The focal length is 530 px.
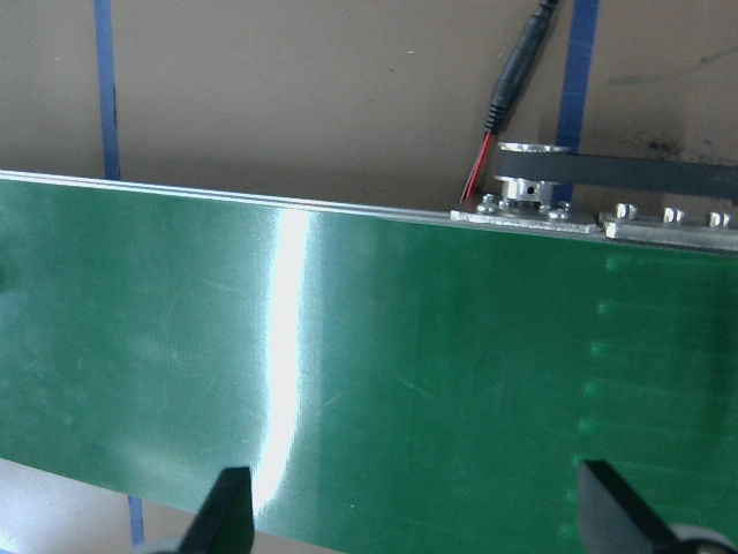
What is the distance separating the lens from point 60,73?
0.968 feet

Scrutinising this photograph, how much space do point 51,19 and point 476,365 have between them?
0.289m

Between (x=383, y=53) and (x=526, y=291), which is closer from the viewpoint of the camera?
(x=526, y=291)

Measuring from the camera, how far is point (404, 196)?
0.857 feet

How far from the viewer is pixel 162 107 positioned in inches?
11.18

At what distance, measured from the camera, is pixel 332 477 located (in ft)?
0.766

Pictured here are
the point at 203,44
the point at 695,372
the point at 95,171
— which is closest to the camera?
the point at 695,372

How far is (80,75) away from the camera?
29.2cm

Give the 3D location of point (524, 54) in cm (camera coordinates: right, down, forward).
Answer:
(6.4, -9.4, 22.5)

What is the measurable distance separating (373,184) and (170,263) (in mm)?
102

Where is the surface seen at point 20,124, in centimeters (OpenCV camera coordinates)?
(-20.7, -8.9, 31.1)

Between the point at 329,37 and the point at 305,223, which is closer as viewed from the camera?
the point at 305,223

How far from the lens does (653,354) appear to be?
0.605 ft

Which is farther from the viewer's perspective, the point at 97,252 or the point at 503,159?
the point at 97,252

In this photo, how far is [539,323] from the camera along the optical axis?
7.59 inches

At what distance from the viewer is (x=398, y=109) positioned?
252 millimetres

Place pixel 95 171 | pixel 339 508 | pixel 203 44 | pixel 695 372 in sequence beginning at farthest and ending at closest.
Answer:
pixel 95 171 → pixel 203 44 → pixel 339 508 → pixel 695 372

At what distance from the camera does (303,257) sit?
21.1cm

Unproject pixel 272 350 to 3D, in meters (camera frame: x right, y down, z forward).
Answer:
(-0.043, 0.031, 0.226)

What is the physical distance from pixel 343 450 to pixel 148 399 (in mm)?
97

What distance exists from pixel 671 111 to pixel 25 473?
1.526 feet

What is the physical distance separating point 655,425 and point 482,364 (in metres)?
0.064

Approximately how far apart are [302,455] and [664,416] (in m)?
0.145
